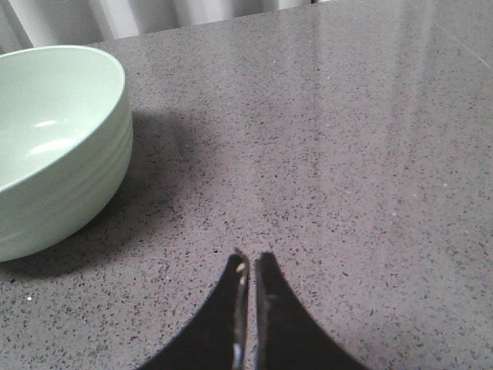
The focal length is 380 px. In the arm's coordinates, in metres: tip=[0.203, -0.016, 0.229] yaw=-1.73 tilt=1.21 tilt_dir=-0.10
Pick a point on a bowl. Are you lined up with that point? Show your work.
Bowl: at (67, 134)
Where the gripper would land if it went straight down: below the picture
Error right in the picture ≈ -0.182 m
Error up in the picture ≈ 0.233 m
Picture right, in the arm's axes = (cos(yaw), sin(yaw)) = (cos(-1.73), sin(-1.73)) = (-0.159, -0.987)
Picture up, in the arm's axes = (-sin(yaw), cos(yaw)) = (0.987, -0.159)
Move = error right × picture right + error up × picture up = -0.182 × (-0.159, -0.987) + 0.233 × (0.987, -0.159) = (0.259, 0.143) m
Target = tip + move = (0.203, -0.016) + (0.259, 0.143) = (0.462, 0.127) m
Distance to move = √(0.259² + 0.143²) = 0.296 m
Lined up (within 0.02 m)? 0.296 ≥ 0.02, so no
